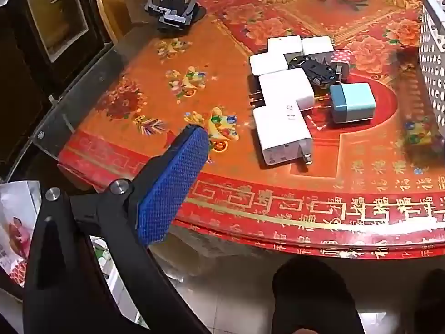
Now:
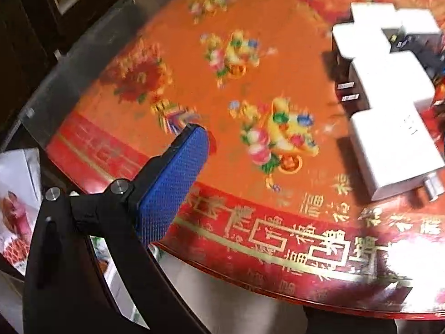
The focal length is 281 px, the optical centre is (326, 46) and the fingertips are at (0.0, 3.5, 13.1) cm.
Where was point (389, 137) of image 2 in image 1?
[273, 121]
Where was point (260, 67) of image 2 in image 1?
[205, 89]
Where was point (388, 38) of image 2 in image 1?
[288, 59]
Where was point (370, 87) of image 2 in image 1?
[266, 92]
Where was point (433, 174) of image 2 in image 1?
[304, 143]
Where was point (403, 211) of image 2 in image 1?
[293, 174]
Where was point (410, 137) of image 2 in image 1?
[288, 121]
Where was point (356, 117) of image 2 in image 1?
[255, 111]
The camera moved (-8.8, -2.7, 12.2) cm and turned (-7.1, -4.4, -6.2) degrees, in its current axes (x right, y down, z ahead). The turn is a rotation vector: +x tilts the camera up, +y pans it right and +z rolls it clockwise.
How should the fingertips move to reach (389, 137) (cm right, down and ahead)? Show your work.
In image 1: (273, 121)
Lens distortion: small
With the camera's turn undone = (273, 121) rotated by (7.1, 4.4, 6.2) degrees = (290, 79)
Parallax in x = 290 − 389 = -99 px
Pixels from centre = 290 − 326 = -36 px
Depth = (focal length × move right − pixels from centre × move ahead) ÷ parallax = (281 × (-8.8) − (-36) × 12.2) ÷ (-99) = (-2472.8 − (-439.2)) ÷ (-99) = -2033.6 ÷ (-99) = 20.5 cm
Right of the camera ≈ 4.9 cm
Down from the camera ≈ 7.0 cm
Offset = (right, down, depth) − fingertips = (4.9, 7.0, 20.5) − (0.0, 3.5, 13.1) = (4.9, 3.5, 7.4) cm
Would the fingertips close on that exact spot? no
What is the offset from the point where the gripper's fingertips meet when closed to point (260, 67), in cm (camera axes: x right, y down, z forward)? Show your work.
In image 1: (205, 89)
Lens distortion: too large to triangulate
Depth by eye ≈ 30.7 cm
Right of the camera = (x − centre x) × depth ÷ focal length = (260 − 326) × 30.7 ÷ 281 = -7.2 cm
Down from the camera = (y − centre y) × depth ÷ focal length = (67 − 46) × 30.7 ÷ 281 = 2.3 cm
Offset = (right, down, depth) − fingertips = (-7.2, 2.3, 30.7) − (0.0, 3.5, 13.1) = (-7.2, -1.2, 17.6) cm
Would the fingertips close on that exact spot? no
